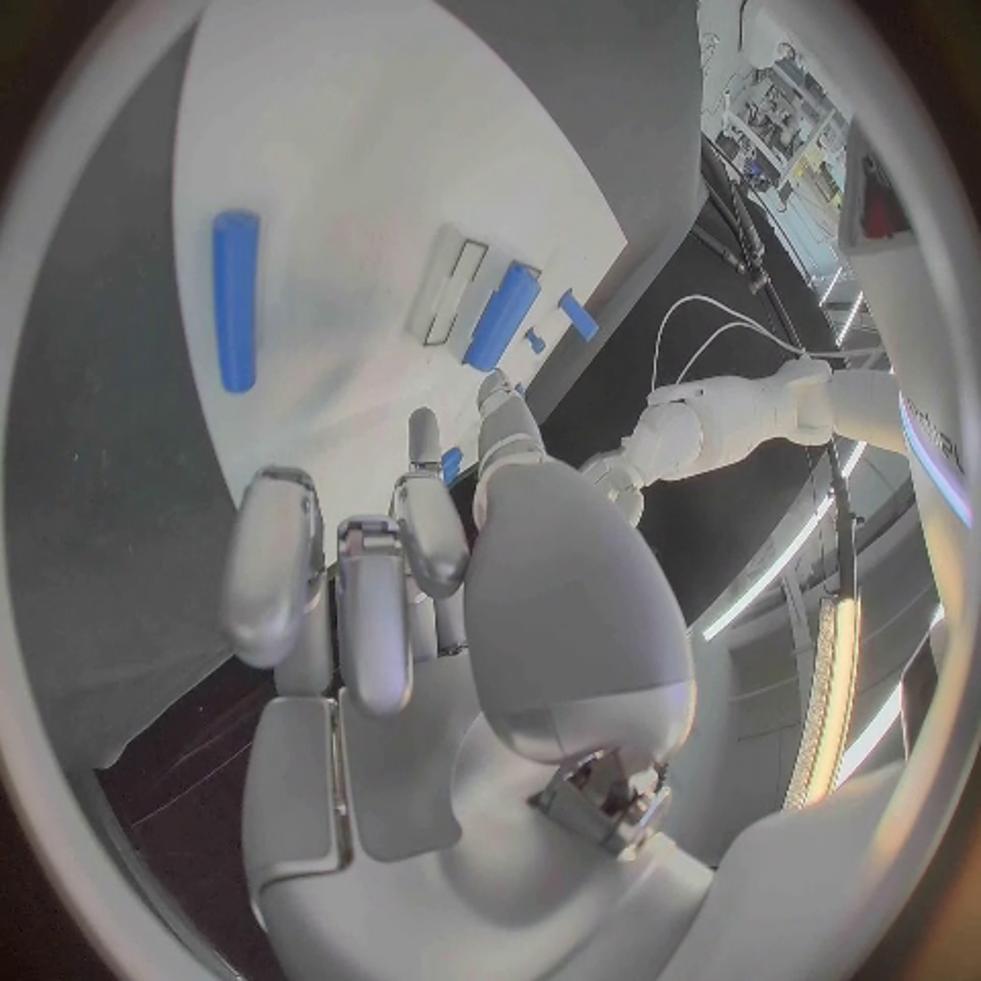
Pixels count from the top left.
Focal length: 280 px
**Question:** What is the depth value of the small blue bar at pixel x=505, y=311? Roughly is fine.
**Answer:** ~6 inches

